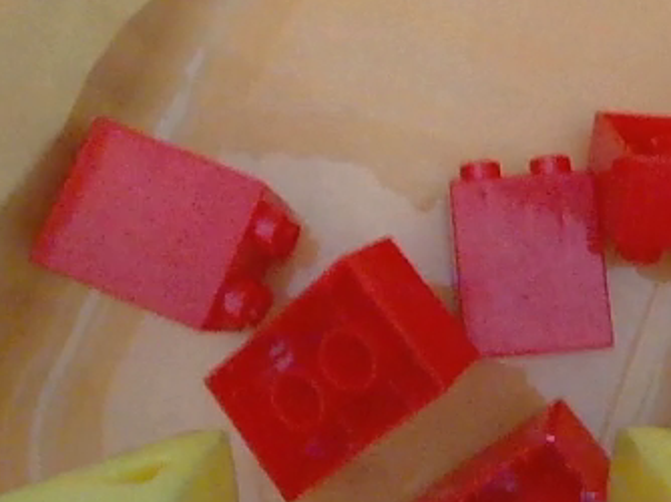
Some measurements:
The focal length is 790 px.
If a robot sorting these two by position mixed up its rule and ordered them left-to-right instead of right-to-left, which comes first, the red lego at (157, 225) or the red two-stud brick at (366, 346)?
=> the red lego
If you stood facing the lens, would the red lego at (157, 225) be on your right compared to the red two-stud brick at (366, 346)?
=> yes
